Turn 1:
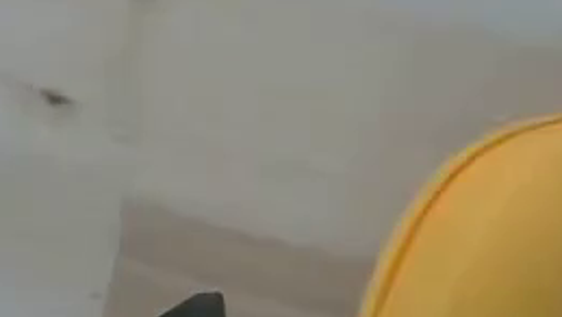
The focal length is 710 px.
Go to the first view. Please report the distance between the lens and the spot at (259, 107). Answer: 15.8 cm
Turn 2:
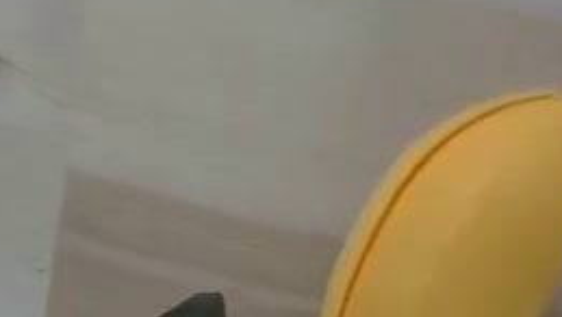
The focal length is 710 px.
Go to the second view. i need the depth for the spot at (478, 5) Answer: 12.9 cm
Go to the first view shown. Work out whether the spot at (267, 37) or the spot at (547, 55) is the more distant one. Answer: The spot at (267, 37)
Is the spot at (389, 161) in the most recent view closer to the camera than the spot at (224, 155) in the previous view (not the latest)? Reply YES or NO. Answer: YES
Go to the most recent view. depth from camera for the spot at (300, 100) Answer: 14.1 cm
